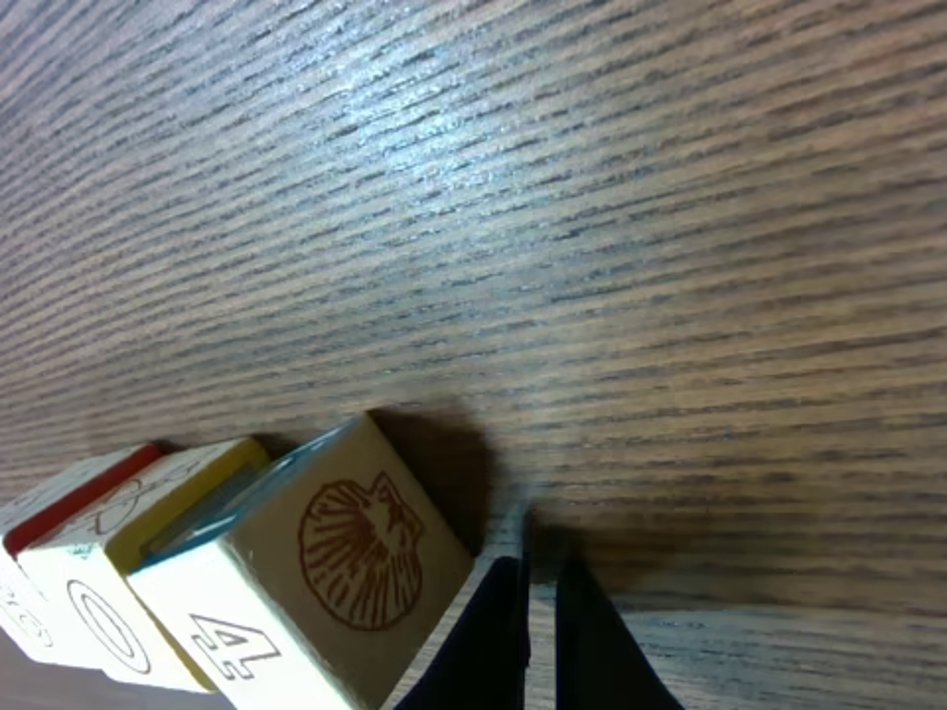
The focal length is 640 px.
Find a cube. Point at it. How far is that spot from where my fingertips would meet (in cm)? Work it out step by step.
Where the fingertips would meet: at (541, 587), depth ≈ 9.5 cm
Cube: at (300, 590), depth ≈ 8.2 cm
Forward = object depth - fingertip depth = 8.2 - 9.5 = -1.3 cm
Right of the fingertips ≈ -3.1 cm
Down from the fingertips ≈ -0.4 cm
Distance = √(forward² + right² + down²) = √((-1.3)² + (-3.1)² + (-0.4)²) = 3.4 cm
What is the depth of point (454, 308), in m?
0.084
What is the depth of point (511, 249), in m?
0.076
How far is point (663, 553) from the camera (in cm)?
8.8
